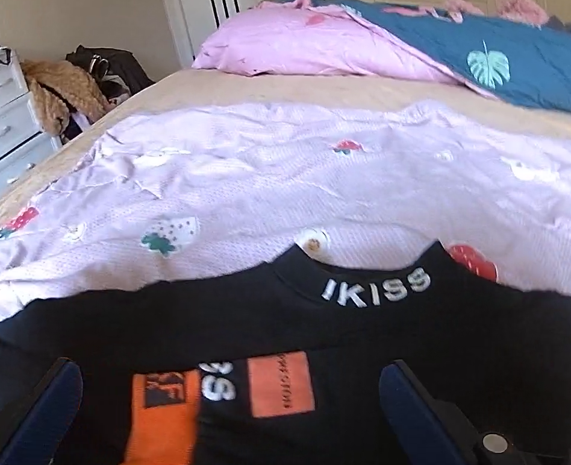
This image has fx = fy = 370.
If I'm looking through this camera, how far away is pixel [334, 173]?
Roughly 47.2 centimetres.

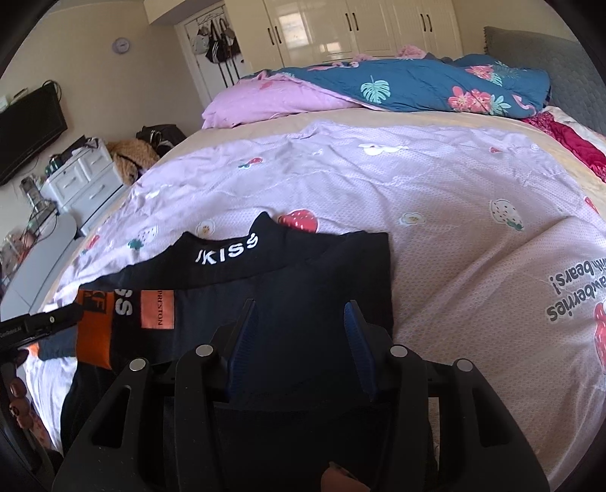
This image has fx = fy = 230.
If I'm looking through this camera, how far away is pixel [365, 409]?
Roughly 12.5 centimetres.

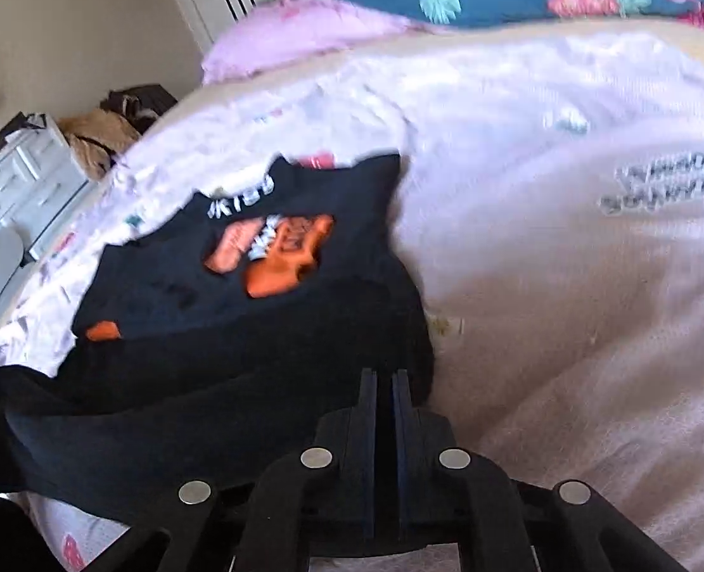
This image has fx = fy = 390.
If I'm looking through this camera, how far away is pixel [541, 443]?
Roughly 14.7 centimetres.

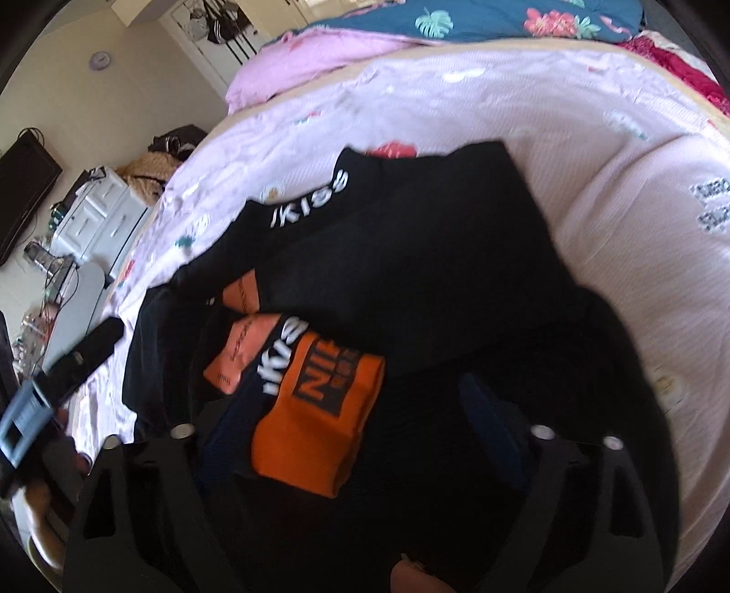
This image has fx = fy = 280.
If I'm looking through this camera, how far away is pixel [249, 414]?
Roughly 9.3 centimetres.

